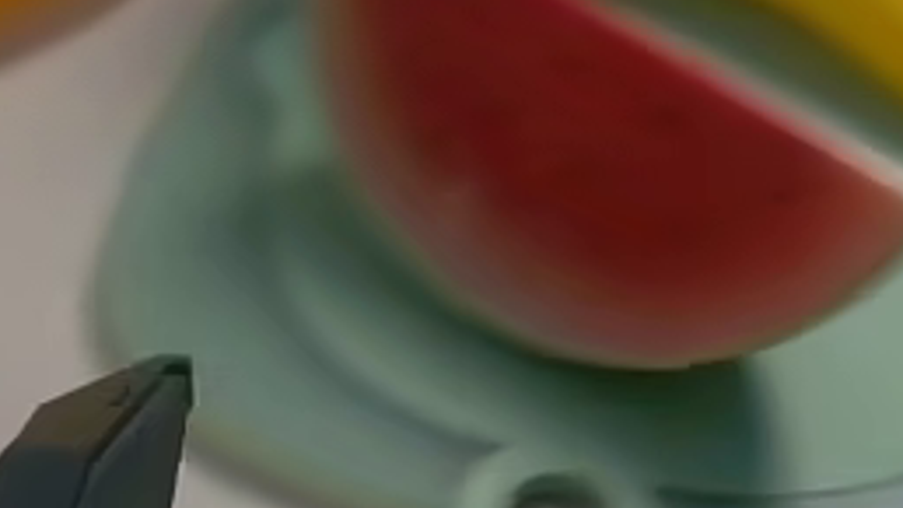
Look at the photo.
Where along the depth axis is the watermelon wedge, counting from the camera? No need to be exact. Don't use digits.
Twenty-two centimetres
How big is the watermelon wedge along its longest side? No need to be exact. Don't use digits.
Ten centimetres
